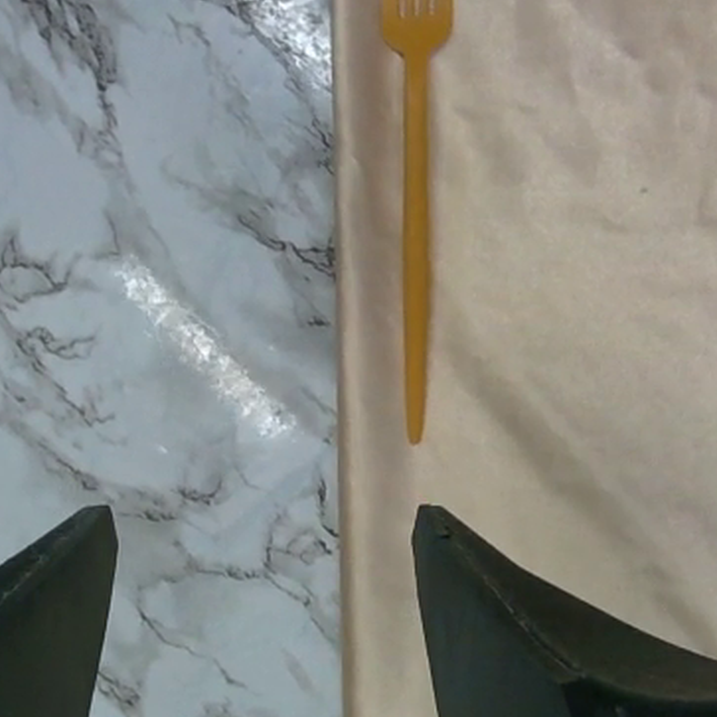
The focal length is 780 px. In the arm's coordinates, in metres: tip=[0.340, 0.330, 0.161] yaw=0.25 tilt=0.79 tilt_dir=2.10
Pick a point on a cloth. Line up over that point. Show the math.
Cloth: pixel (676, 127)
Where the gripper would land: (375, 432)
Gap right in the picture ≈ 0.094 m
Gap up in the picture ≈ 0.099 m
Picture right, in the arm's axes = (cos(yaw), sin(yaw)) = (cos(0.25), sin(0.25)) = (0.969, 0.247)
Picture up, in the arm's axes = (-sin(yaw), cos(yaw)) = (-0.247, 0.969)
Move = gap right * picture right + gap up * picture up = 0.094 * (0.969, 0.247) + 0.099 * (-0.247, 0.969) = (0.067, 0.119) m
Goal = tip + move = (0.340, 0.330) + (0.067, 0.119) = (0.407, 0.449) m
Length of the move = sqrt(0.067^2 + 0.119^2) = 0.137 m
Already lined up (within 0.02 m)? 0.137 >= 0.02, so no
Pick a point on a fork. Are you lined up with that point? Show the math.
Fork: pixel (417, 8)
Where the gripper would land: (375, 432)
Gap right in the picture ≈ 0.013 m
Gap up in the picture ≈ 0.141 m
Picture right, in the arm's axes = (cos(yaw), sin(yaw)) = (cos(0.25), sin(0.25)) = (0.969, 0.247)
Picture up, in the arm's axes = (-sin(yaw), cos(yaw)) = (-0.247, 0.969)
Move = gap right * picture right + gap up * picture up = 0.013 * (0.969, 0.247) + 0.141 * (-0.247, 0.969) = (-0.022, 0.140) m
Goal = tip + move = (0.340, 0.330) + (-0.022, 0.140) = (0.318, 0.470) m
Length of the move = sqrt((-0.022)^2 + 0.140^2) = 0.142 m
Lined up (within 0.02 m)? 0.142 >= 0.02, so no
